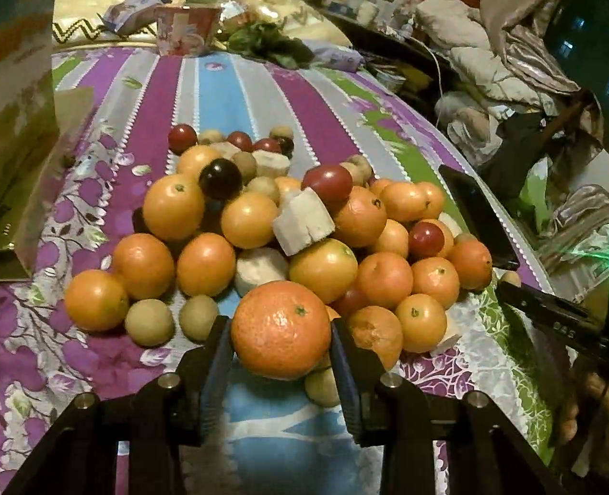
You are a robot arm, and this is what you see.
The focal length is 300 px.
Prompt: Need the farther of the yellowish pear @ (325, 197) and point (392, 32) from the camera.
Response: not in frame

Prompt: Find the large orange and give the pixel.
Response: (280, 334)

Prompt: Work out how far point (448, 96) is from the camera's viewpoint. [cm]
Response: 120.3

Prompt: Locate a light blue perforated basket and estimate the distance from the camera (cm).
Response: no light blue perforated basket in this image

